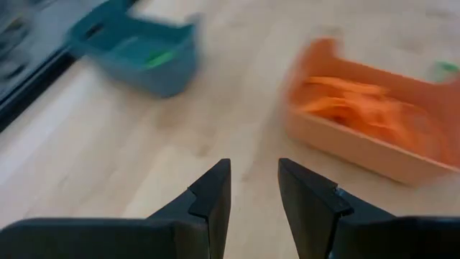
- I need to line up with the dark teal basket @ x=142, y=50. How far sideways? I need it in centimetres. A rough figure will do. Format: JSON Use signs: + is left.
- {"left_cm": 14}
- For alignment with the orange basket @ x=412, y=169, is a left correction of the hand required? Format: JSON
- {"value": false}
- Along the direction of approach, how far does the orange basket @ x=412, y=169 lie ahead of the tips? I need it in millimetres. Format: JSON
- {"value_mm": 55}
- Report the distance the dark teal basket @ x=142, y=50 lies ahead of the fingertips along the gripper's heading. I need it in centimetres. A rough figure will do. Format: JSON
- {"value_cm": 25}
